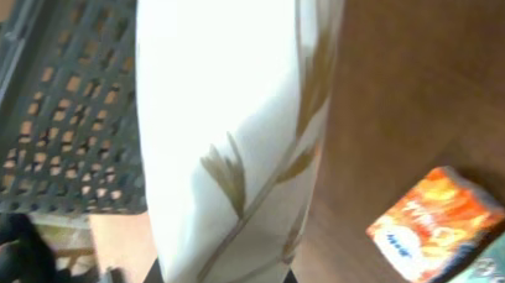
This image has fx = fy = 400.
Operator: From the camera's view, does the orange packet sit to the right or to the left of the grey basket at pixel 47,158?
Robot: right
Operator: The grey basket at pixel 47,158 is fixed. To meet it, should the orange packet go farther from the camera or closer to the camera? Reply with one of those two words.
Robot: farther
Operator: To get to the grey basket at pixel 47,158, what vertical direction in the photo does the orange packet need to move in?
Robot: up
